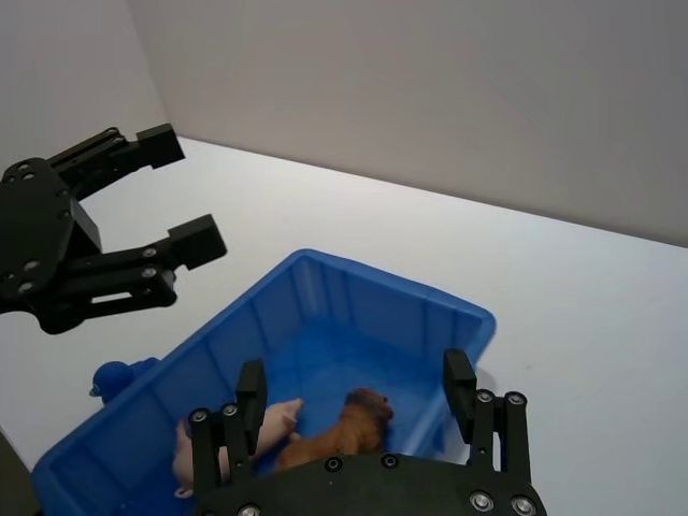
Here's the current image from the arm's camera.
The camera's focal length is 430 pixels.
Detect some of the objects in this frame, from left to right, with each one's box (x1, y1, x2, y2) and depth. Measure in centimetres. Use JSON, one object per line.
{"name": "blue plastic bin", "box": [31, 250, 496, 516], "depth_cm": 38.0}
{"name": "blue toy duck", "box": [89, 357, 159, 404], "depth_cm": 31.9}
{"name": "pink toy pig", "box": [172, 399, 303, 499], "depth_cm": 29.0}
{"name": "brown toy dog", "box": [276, 388, 393, 471], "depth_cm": 27.9}

